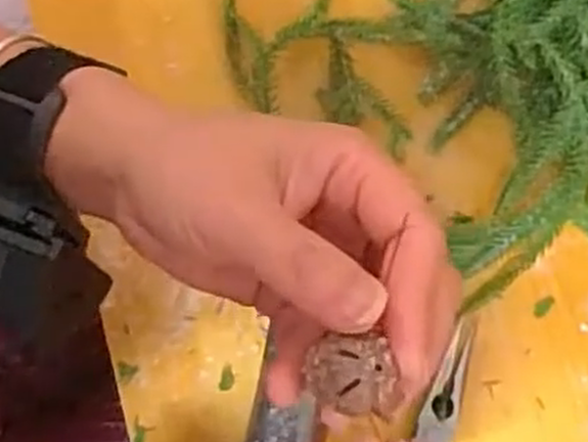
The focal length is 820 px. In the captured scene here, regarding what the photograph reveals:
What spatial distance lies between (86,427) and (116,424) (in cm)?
1.7

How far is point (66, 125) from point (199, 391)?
184mm

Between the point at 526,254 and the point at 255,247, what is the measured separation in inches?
8.97

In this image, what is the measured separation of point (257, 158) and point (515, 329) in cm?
23.0

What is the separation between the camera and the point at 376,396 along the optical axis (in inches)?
7.95

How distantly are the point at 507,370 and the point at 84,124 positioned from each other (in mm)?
255

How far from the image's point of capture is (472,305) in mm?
414

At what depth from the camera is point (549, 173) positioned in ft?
1.276

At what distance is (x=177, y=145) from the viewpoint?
9.58 inches

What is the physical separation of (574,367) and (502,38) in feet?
0.547

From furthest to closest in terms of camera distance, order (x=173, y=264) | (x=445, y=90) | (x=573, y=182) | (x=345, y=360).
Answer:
(x=445, y=90) > (x=573, y=182) > (x=173, y=264) > (x=345, y=360)

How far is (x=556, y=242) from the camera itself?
423mm

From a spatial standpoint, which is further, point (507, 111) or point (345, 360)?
point (507, 111)

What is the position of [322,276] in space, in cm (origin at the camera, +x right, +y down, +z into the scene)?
(0.7, 1.4, 20.9)

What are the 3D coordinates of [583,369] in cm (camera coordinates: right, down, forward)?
(14.4, 7.4, 41.5)

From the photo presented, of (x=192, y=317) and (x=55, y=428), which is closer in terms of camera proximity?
(x=192, y=317)

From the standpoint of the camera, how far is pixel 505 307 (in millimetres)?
417

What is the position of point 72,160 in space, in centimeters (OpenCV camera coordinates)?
(-7.3, -2.0, 26.6)

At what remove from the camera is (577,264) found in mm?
421

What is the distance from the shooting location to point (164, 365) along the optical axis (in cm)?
40.2

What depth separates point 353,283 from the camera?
206mm

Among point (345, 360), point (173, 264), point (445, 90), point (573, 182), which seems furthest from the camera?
point (445, 90)

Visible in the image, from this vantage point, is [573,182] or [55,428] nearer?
[573,182]
